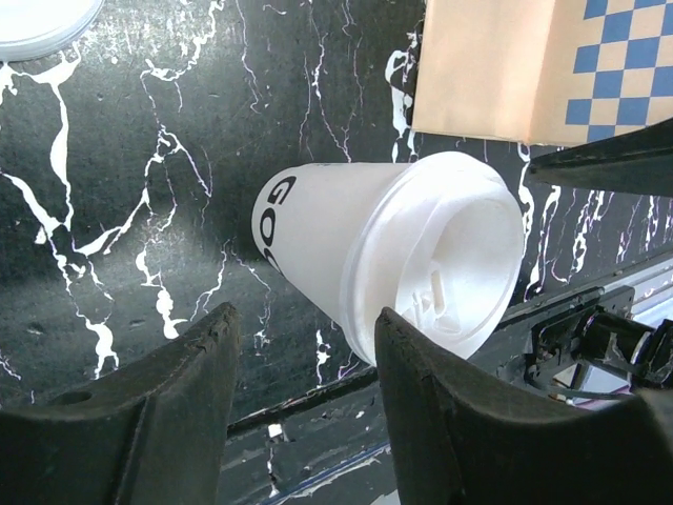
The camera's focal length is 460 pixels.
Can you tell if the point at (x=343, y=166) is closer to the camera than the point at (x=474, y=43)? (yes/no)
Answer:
yes
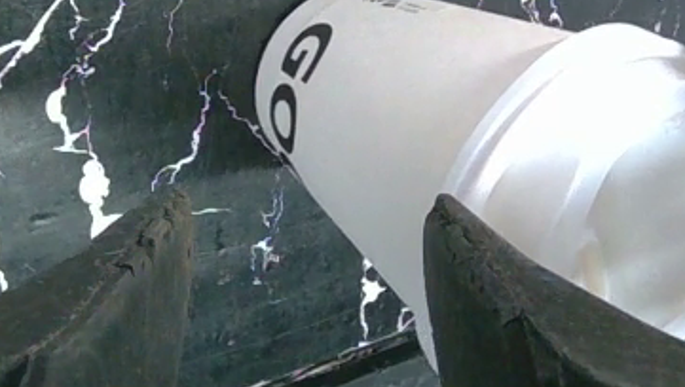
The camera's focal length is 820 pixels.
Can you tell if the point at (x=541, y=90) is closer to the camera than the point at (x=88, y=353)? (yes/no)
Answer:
no
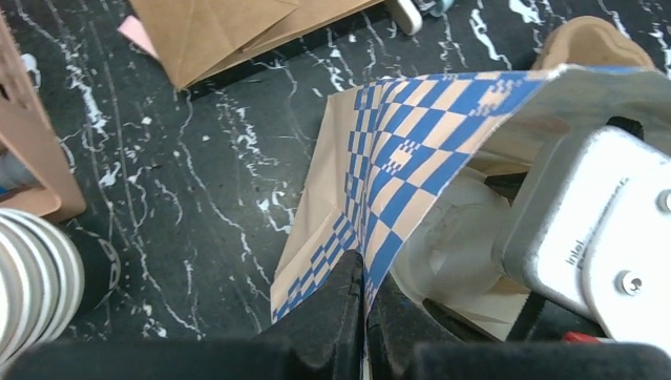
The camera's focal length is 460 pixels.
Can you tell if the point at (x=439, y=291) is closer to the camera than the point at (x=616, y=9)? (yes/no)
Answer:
yes
